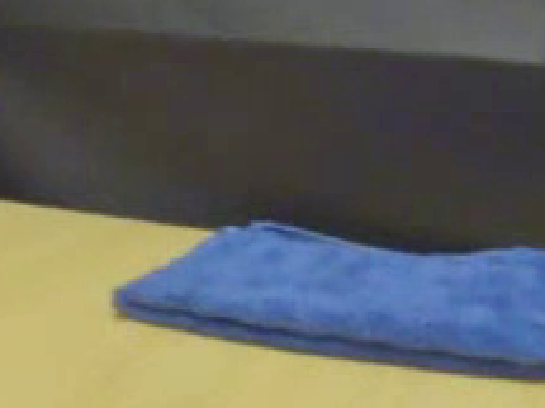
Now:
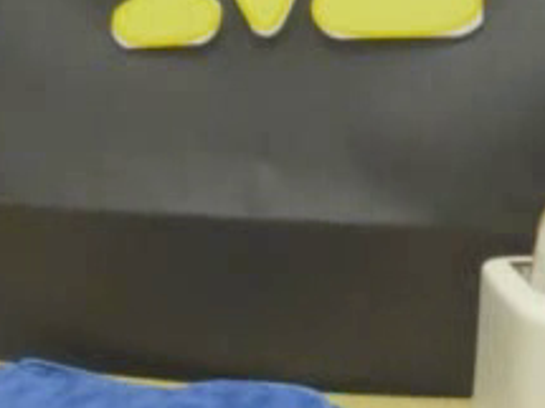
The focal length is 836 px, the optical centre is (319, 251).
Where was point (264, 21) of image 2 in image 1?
out of view
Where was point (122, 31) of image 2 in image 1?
out of view
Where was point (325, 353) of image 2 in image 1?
out of view
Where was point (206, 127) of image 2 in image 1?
out of view
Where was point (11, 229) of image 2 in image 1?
[236, 74]
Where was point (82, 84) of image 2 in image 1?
out of view
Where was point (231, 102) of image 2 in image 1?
out of view
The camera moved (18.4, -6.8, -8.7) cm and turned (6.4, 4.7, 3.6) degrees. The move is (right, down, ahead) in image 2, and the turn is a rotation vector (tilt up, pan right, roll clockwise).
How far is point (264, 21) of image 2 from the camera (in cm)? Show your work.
Same point in image 1: out of view, so can't triangulate
Estimated depth ≈ 75.0 cm
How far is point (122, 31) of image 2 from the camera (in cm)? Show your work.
Same point in image 1: out of view, so can't triangulate
Estimated depth ≈ 80.2 cm
